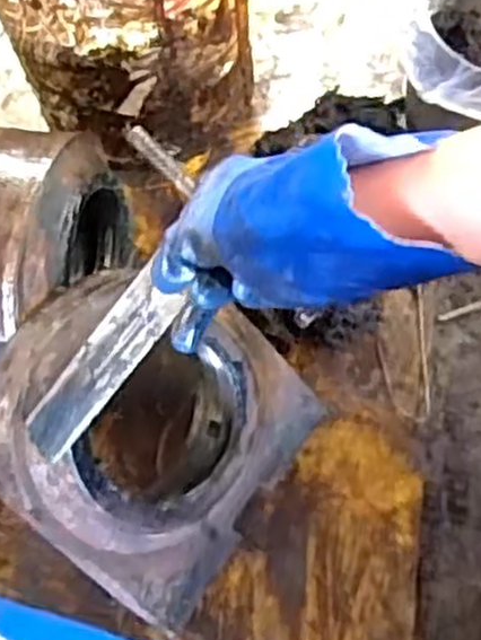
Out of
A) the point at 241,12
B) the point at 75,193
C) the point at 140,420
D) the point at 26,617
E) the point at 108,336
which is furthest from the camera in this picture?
the point at 241,12

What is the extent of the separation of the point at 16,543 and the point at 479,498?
0.42 m

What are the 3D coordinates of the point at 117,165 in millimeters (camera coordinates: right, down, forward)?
(-147, -187, 1009)

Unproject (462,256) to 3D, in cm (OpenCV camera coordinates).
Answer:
(10.4, -3.0, 39.1)

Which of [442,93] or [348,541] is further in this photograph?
[442,93]

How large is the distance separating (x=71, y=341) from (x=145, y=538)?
0.16m

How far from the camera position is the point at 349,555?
2.506 feet

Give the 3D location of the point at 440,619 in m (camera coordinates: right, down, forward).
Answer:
(0.167, 0.245, 0.728)

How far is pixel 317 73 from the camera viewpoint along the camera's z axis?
3.582ft

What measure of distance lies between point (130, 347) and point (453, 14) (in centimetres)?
67.7

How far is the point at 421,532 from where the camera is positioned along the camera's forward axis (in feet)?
2.52

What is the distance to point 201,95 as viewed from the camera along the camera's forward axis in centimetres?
95.8

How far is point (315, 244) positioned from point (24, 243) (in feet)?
1.17

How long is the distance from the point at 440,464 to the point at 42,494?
1.215ft

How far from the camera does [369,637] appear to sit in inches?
28.65

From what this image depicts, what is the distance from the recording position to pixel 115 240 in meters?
0.85

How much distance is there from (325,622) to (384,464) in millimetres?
147

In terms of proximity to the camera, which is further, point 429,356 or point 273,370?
point 429,356

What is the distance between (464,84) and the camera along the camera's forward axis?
32.99 inches

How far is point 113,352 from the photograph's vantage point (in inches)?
22.08

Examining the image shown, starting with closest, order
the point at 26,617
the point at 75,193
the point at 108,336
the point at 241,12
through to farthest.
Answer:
1. the point at 26,617
2. the point at 108,336
3. the point at 75,193
4. the point at 241,12

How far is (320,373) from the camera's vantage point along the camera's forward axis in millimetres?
839
